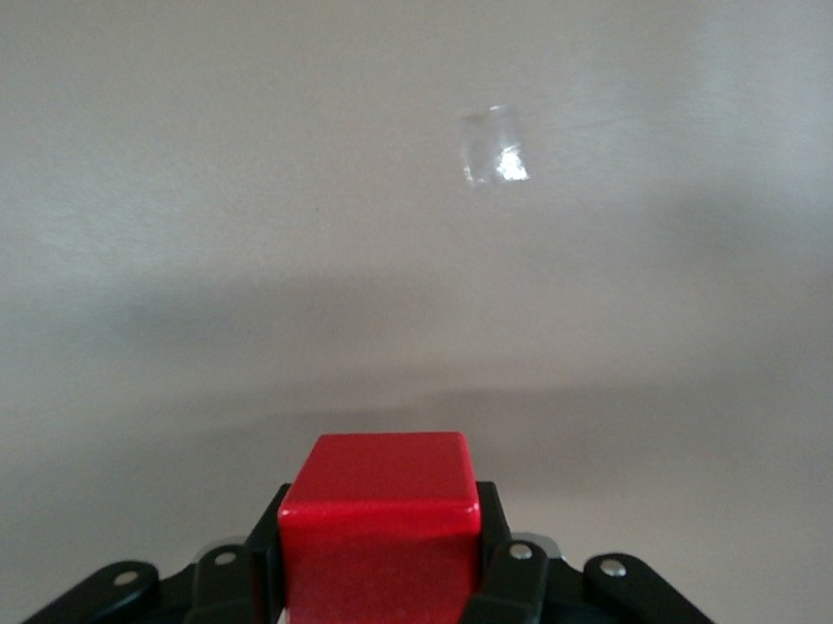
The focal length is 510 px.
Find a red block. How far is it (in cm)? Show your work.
Location: (380, 510)
Edges: (280, 528), (479, 528)
Apparent span = 479 - 280 = 199 px
Physical span ~ 5.0 cm
Distance from the camera = focal length * physical span / apparent span = 510 * 5.0 / 199 = 12.8 cm
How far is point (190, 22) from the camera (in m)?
0.192
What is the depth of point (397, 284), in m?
0.209
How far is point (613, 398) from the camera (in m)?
0.217
